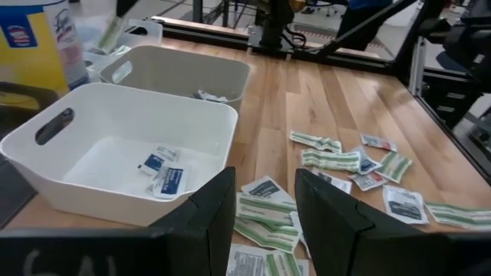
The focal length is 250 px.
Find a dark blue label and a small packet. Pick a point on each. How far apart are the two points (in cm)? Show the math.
Dark blue label: pixel (174, 172), depth ≈ 29.9 cm
Small packet: pixel (403, 202), depth ≈ 32.0 cm
Difference in the image plane ≈ 29.3 cm
Depth difference = 32.0 - 29.9 = 2.1 cm
Distance = √(difference in the image plane² + depth difference²) = √(29.3² + 2.1²) = 29.4 cm
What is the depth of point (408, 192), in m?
0.334
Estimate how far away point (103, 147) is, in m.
0.324
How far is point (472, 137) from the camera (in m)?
2.141
